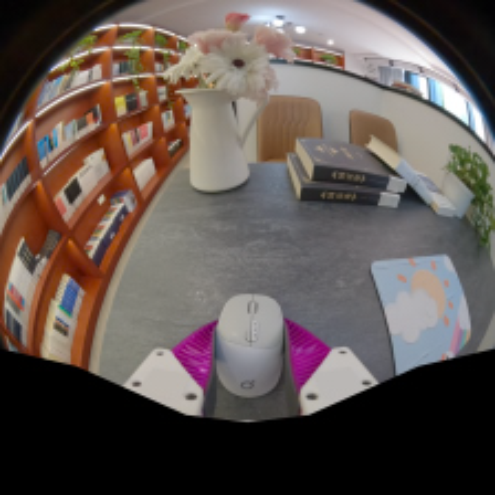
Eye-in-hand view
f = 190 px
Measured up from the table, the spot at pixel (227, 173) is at 3.7 cm.
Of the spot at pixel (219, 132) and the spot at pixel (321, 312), the spot at pixel (219, 132) is higher.
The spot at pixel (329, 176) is 4.4 cm above the table.
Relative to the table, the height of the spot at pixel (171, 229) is 0.0 cm.
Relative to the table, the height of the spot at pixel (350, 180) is 4.0 cm.
